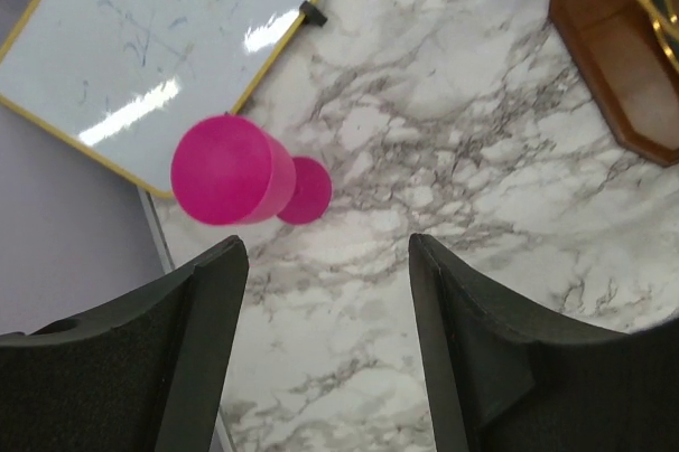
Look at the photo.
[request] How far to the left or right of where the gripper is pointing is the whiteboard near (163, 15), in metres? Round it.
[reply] left 0.18m
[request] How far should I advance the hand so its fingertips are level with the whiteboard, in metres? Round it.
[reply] 0.34m
